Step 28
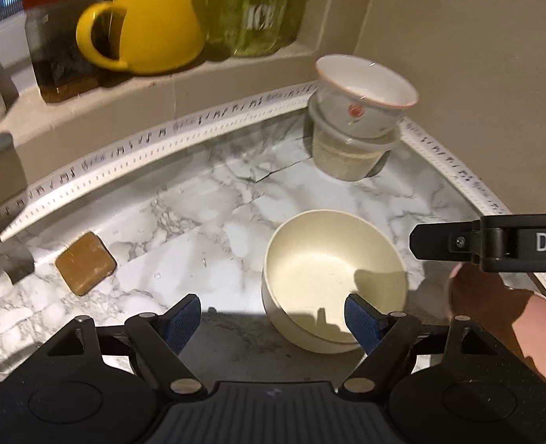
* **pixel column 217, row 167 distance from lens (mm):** 327
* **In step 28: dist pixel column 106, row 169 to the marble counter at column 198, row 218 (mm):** 103
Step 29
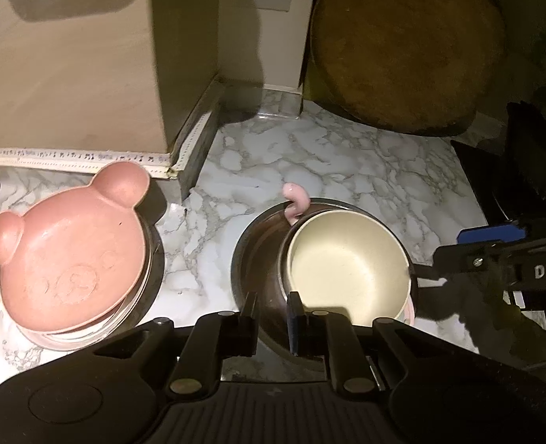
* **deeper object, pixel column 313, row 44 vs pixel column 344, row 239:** pixel column 313, row 44
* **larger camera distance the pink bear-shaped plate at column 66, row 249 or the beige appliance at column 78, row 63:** pink bear-shaped plate
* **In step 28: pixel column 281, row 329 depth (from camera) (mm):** 217
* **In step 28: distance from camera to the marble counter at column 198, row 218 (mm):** 288
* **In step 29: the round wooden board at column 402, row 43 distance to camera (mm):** 392
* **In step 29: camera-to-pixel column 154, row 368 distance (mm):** 69
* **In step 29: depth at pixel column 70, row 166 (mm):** 330
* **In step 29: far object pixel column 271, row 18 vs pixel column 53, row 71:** pixel column 271, row 18
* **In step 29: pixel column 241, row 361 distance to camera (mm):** 265
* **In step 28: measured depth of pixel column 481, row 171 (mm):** 284
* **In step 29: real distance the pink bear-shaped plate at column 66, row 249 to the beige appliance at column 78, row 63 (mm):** 208
